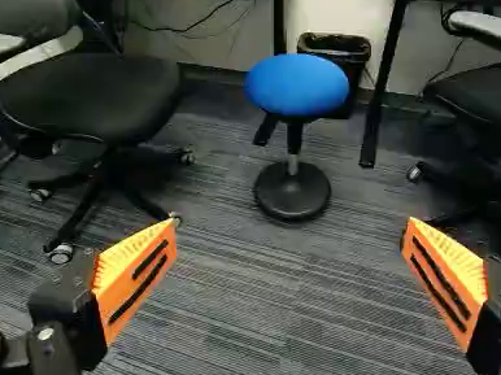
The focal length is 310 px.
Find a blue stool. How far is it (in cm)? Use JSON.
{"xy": [297, 88], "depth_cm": 88.5}
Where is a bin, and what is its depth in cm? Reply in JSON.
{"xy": [349, 52], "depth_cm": 153.3}
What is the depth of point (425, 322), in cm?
95.4
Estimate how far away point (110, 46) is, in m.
1.163
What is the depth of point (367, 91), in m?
1.843
